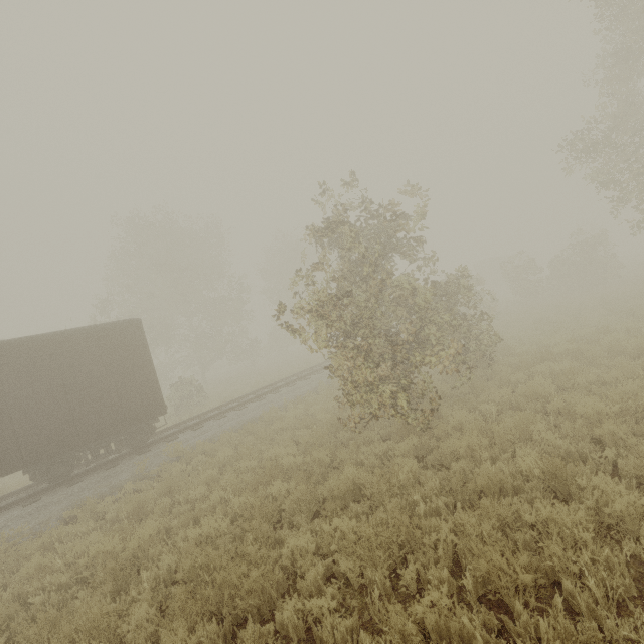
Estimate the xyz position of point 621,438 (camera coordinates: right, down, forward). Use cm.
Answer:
(530, 206, 570)

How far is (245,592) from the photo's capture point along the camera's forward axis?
13.9ft

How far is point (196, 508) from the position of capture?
705cm

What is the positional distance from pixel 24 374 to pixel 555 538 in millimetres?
12979

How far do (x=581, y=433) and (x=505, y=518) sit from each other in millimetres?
2773

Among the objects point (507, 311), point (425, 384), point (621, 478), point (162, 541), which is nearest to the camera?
point (621, 478)

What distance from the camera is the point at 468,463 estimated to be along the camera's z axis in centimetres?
597

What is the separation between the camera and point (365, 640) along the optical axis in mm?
3318

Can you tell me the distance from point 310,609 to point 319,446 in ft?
16.3

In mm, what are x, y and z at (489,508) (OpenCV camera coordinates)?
(2276, 2536, 4375)

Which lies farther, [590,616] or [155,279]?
[155,279]

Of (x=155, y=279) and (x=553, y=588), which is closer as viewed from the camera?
(x=553, y=588)

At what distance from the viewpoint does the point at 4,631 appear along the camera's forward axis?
5.25m

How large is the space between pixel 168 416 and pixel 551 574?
2010 centimetres

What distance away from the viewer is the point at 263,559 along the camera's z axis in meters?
4.80

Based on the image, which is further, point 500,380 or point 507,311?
point 507,311

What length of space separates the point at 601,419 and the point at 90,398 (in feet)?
45.1

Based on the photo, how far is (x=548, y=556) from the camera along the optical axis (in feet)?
12.0

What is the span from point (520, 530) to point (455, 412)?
3659 mm

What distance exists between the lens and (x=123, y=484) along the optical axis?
32.2ft

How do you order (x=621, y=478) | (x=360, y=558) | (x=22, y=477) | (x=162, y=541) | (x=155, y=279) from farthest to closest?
(x=155, y=279), (x=22, y=477), (x=162, y=541), (x=621, y=478), (x=360, y=558)

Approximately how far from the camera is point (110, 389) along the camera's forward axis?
10.9 meters
